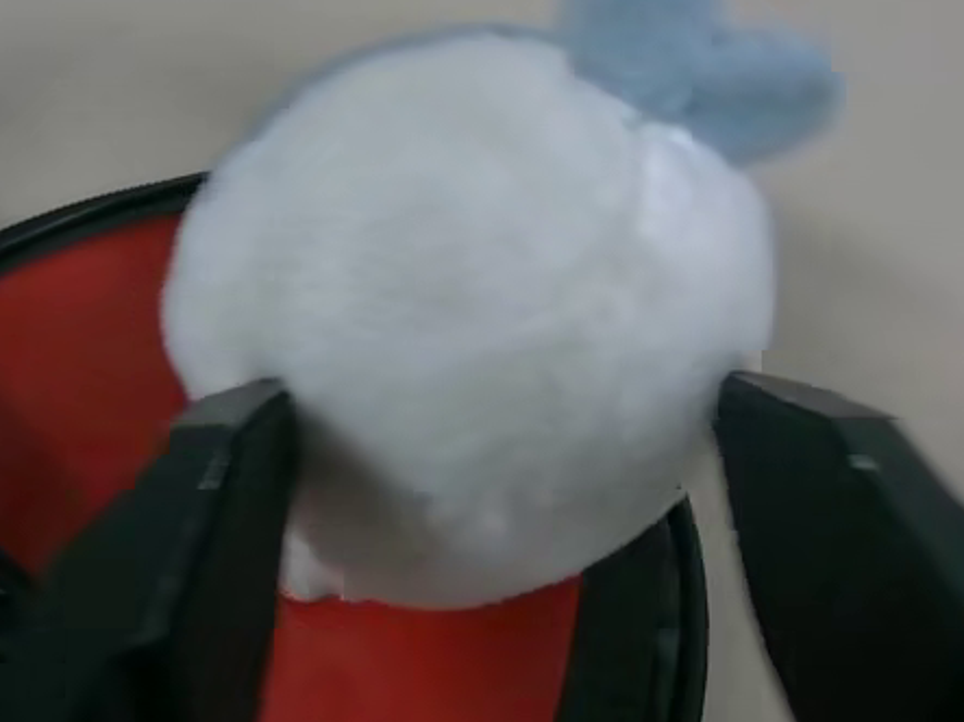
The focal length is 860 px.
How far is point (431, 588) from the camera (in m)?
0.102
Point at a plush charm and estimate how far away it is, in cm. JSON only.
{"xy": [488, 240], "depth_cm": 9.2}
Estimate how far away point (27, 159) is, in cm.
19.5
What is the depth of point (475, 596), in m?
0.103
